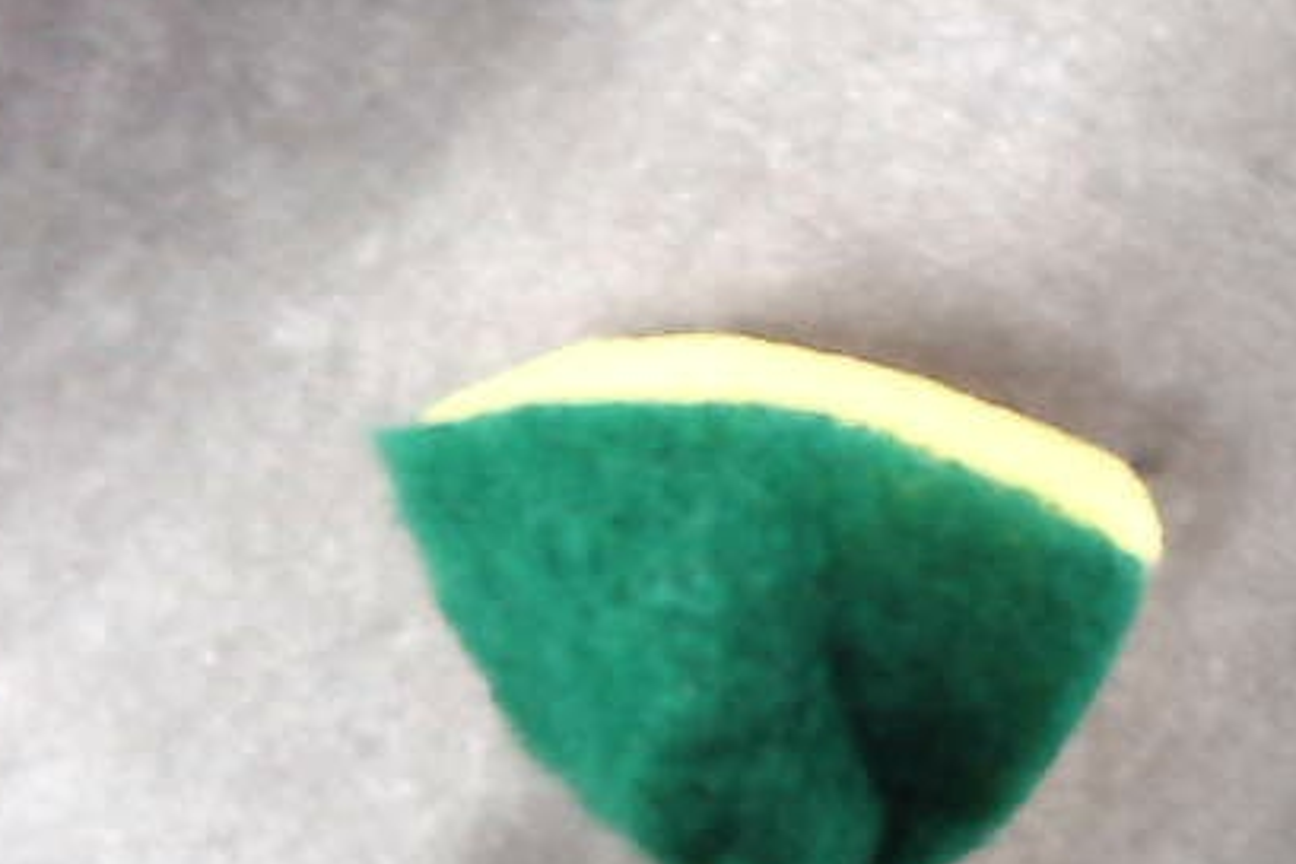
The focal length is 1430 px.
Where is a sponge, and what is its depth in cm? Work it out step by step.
Position in the image: (798, 601)
Edges: (634, 838), (1138, 596)
Size in the image = sqrt((1138 - 634)^2 + (838 - 596)^2) = 559 px
Physical size ≈ 5.2 cm
Distance from the camera = focal length * physical size / size in the image = 1430 * 5.2 / 559 = 13.3 cm
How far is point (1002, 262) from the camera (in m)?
0.138
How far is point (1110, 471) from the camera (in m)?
0.136
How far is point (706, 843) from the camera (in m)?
0.115
